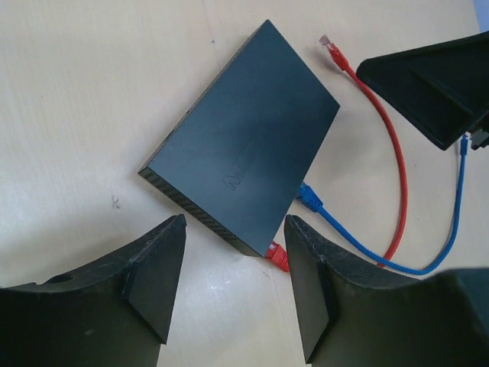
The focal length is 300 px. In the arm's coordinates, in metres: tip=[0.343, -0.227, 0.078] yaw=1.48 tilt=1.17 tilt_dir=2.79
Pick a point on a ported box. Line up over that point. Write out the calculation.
Ported box: at (233, 164)
Where the gripper would land: (187, 228)
Error right in the picture ≈ 0.021 m
Error up in the picture ≈ 0.043 m
Picture right, in the arm's axes = (cos(yaw), sin(yaw)) = (cos(1.48), sin(1.48)) = (0.091, 0.996)
Picture up, in the arm's axes = (-sin(yaw), cos(yaw)) = (-0.996, 0.091)
Move = error right * picture right + error up * picture up = 0.021 * (0.091, 0.996) + 0.043 * (-0.996, 0.091) = (-0.041, 0.025) m
Target = tip + move = (0.343, -0.227) + (-0.041, 0.025) = (0.302, -0.202) m
Distance to move = sqrt((-0.041)^2 + 0.025^2) = 0.048 m
Lined up before the move (within 0.02 m)? 0.048 >= 0.02, so no
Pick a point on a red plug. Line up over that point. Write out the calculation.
Red plug: at (276, 254)
Where the gripper would land: (187, 228)
Error right in the picture ≈ 0.068 m
Error up in the picture ≈ -0.017 m
Picture right, in the arm's axes = (cos(yaw), sin(yaw)) = (cos(1.48), sin(1.48)) = (0.091, 0.996)
Picture up, in the arm's axes = (-sin(yaw), cos(yaw)) = (-0.996, 0.091)
Move = error right * picture right + error up * picture up = 0.068 * (0.091, 0.996) + (-0.017) * (-0.996, 0.091) = (0.023, 0.066) m
Target = tip + move = (0.343, -0.227) + (0.023, 0.066) = (0.366, -0.161) m
Distance to move = sqrt(0.023^2 + 0.066^2) = 0.070 m
Lined up before the move (within 0.02 m)? 0.070 >= 0.02, so no
